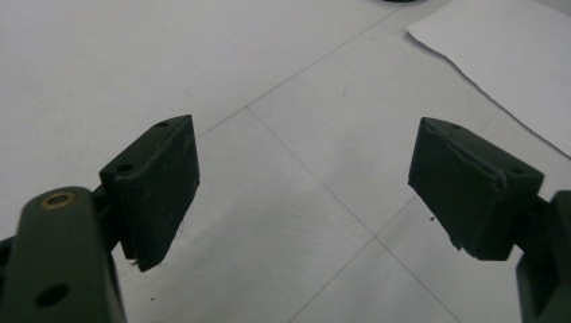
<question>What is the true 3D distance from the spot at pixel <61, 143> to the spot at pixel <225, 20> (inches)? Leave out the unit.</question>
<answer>4.7</answer>
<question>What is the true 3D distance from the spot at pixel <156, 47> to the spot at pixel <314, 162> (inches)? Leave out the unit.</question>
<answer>4.8</answer>
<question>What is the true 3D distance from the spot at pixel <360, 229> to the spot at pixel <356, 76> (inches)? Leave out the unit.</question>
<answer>3.6</answer>
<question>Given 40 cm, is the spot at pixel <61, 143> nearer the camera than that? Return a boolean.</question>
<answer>True</answer>
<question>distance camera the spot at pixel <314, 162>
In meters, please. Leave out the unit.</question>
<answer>0.143</answer>
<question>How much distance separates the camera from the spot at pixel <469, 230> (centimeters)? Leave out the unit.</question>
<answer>7.9</answer>
